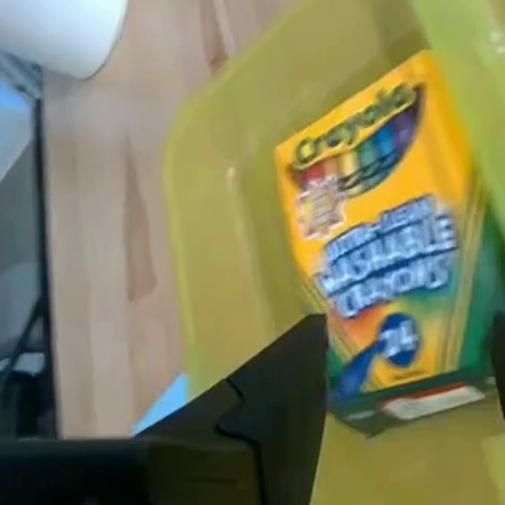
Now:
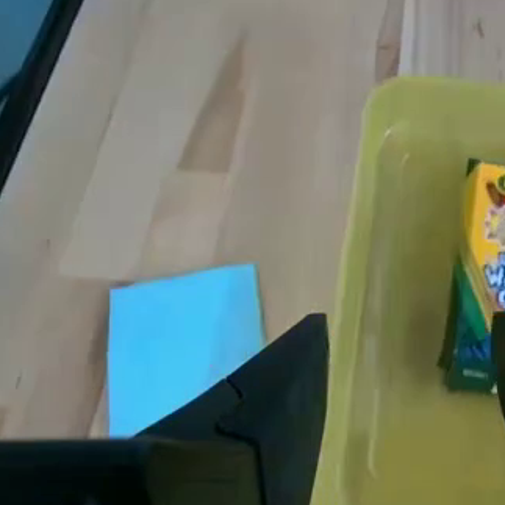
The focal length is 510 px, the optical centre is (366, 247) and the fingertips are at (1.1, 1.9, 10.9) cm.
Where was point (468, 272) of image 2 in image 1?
[306, 291]
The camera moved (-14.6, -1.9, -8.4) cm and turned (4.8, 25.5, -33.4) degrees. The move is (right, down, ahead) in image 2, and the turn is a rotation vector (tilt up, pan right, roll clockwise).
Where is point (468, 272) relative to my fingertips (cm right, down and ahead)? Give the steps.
In image 1: (306, 291)
Lens distortion: small
With the camera's turn undone = (306, 291) rotated by (-4.8, -25.5, 33.4) degrees = (25, 223)
Shift in x = 25 − 468 = -443 px
Pixels from centre = 25 − 366 = -341 px
Depth = (focal length × move right − pixels from centre × move ahead) ÷ shift = (510 × (-14.6) − (-341) × (-8.4)) ÷ (-443) = (-7446 − 2864.4) ÷ (-443) = -10310.4 ÷ (-443) = 23.3 cm
Right of the camera = (x − centre x) × depth ÷ focal length = (468 − 366) × 23.3 ÷ 510 = 4.7 cm
Down from the camera = (y − centre y) × depth ÷ focal length = (272 − 247) × 23.3 ÷ 510 = 1.1 cm
Offset = (right, down, depth) − fingertips = (4.7, 1.1, 23.3) − (1.1, 1.9, 10.9) = (3.6, -0.8, 12.4) cm
Between the fingers? no
